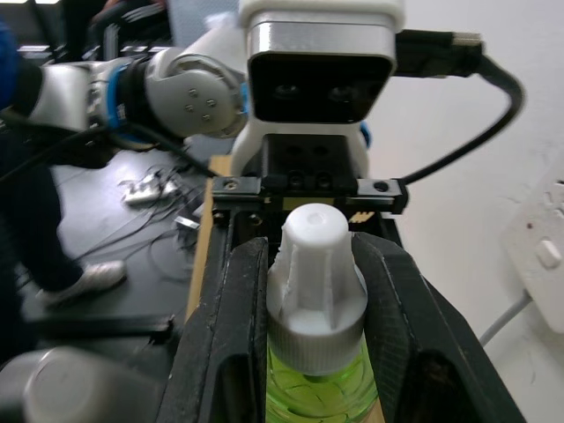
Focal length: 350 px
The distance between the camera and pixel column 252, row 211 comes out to 13.5 cm.
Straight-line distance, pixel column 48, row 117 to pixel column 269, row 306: 24.2 cm.
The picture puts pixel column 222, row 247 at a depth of 12.4 cm.
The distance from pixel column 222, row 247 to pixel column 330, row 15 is 8.1 cm.
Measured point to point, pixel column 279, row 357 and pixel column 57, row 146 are 24.2 cm apart.
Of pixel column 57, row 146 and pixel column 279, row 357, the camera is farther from pixel column 57, row 146.
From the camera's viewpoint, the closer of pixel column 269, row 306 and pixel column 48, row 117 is pixel column 269, row 306.
